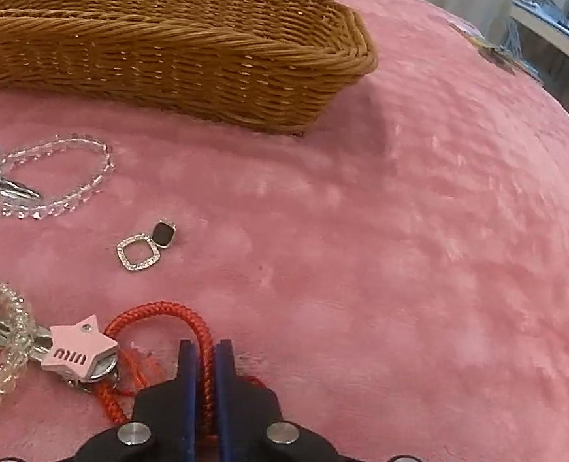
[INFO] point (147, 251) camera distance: 14.6 cm
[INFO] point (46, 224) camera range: 14.2 cm
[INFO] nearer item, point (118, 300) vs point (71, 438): point (71, 438)
